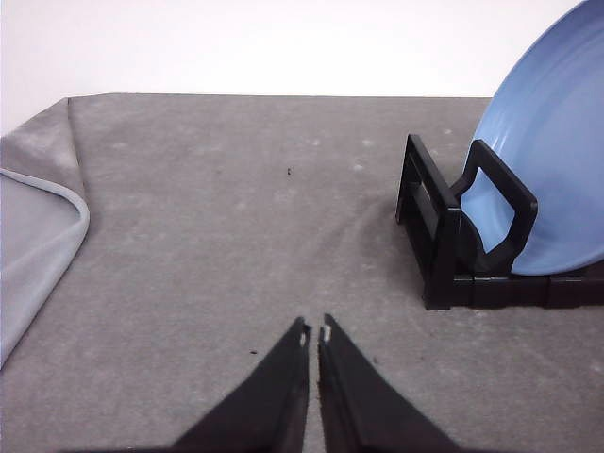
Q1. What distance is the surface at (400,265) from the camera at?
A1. 33.2 cm.

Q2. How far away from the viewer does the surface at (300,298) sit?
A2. 29.9 cm.

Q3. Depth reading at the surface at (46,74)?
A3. 68.3 cm.

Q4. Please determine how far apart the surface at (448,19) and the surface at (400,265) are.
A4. 47.8 cm.

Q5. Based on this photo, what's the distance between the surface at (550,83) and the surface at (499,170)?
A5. 10.3 cm.

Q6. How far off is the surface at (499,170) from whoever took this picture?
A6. 30.0 cm.

